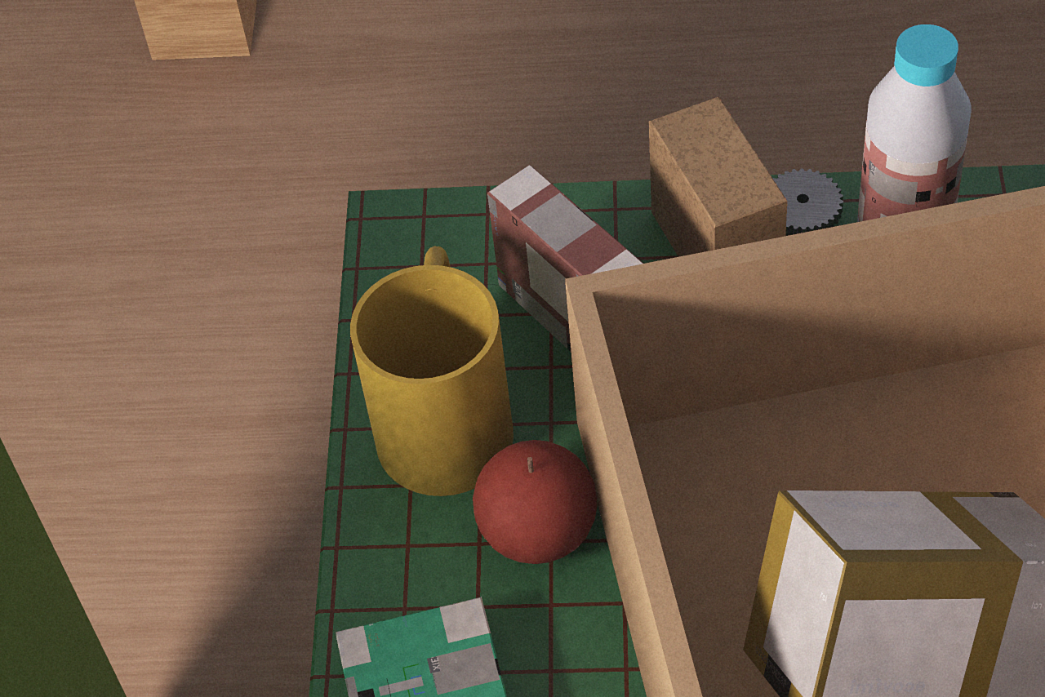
Input: Camera distance of the spot at pixel (33, 489), in millimeters?
Output: Maybe 1963 mm.
Input: Camera-to-bottle at pixel (915, 128) range, in millimeters?
Output: 1027 mm or so.
Input: depth from camera for the box at pixel (710, 182)
(in millimeters)
Output: About 1057 mm from the camera.
Input: what is distance between the box at pixel (710, 182) and the bottle at pixel (915, 128)
(in millimeters)
Output: Best guess: 107 mm.
Input: What's the depth to the mug at pixel (431, 341), in millimeters?
Output: 1053 mm.
Input: I'd like the distance from the camera to the gear at pixel (810, 201). (in millimeters)
Output: The gear at pixel (810, 201) sits about 1133 mm away.
